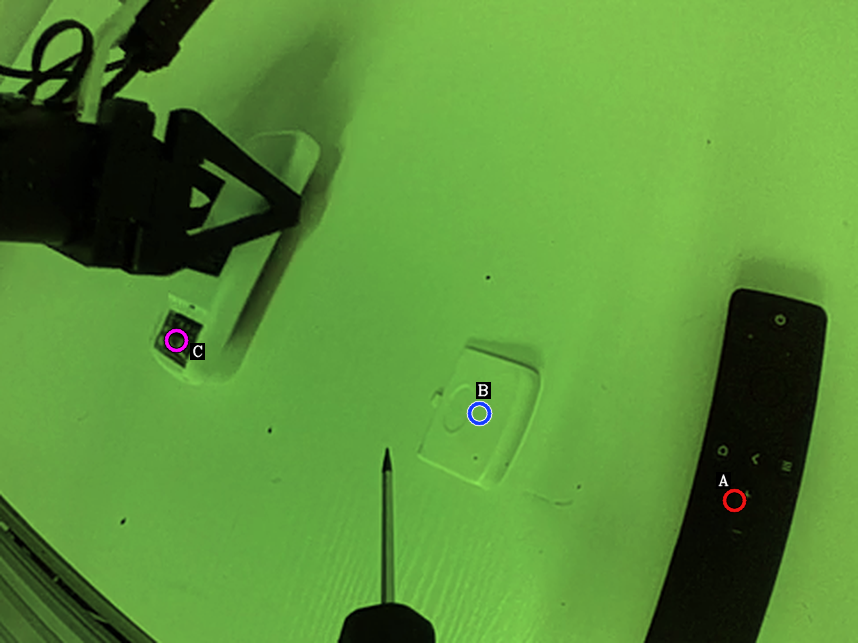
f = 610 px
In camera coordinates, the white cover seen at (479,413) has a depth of two hundred thirty-seven millimetres.
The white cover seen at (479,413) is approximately thirty-eight millimetres in width.
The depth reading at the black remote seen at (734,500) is one hundred eighty-one millimetres.
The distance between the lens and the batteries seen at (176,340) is two hundred ninety-five millimetres.
